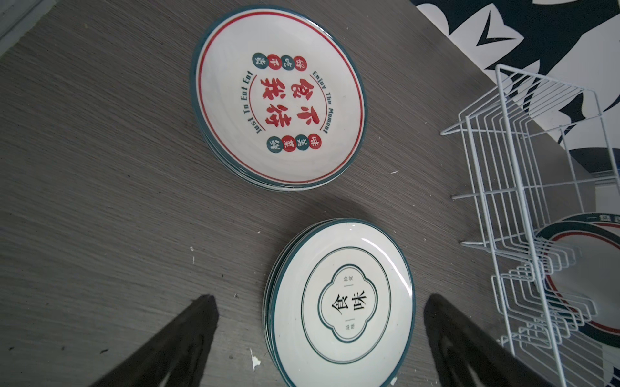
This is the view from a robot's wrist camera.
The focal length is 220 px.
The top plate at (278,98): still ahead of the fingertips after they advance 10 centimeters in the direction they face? Yes.
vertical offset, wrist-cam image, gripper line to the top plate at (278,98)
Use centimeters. Move 6.0 centimeters up.
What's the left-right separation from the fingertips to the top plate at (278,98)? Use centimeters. 4.2 centimeters to the left to line up with the top plate at (278,98).
